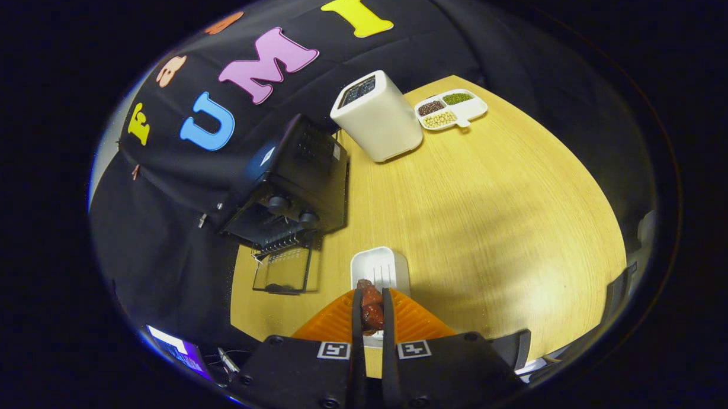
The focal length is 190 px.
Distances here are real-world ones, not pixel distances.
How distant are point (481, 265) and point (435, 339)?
181 millimetres

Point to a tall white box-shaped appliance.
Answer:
(377, 115)

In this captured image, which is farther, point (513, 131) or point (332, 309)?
point (513, 131)

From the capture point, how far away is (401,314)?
0.093m

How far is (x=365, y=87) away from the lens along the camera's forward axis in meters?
0.345

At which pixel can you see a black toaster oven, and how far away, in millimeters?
(292,182), 294 millimeters

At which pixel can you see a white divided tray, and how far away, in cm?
[451,109], 34.4 cm

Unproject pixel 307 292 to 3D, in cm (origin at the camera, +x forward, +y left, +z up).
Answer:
(36.1, 12.3, -21.2)

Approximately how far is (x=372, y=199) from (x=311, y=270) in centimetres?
21.7

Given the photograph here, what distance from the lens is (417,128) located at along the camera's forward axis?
347 mm

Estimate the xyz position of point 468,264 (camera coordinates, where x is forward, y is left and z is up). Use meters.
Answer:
(0.210, -0.132, -0.086)

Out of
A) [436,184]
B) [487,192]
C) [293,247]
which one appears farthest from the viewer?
[293,247]

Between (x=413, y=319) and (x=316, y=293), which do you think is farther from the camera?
(x=316, y=293)

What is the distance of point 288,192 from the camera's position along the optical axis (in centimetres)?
28.5

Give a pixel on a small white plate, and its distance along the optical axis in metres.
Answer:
(380,265), 0.265 metres

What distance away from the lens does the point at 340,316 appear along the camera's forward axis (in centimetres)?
9.2

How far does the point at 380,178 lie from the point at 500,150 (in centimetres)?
24.3

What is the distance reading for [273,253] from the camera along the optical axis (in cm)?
51.1

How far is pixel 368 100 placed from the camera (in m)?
0.276

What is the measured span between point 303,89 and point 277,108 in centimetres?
14.2

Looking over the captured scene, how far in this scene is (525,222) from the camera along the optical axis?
7.18 inches
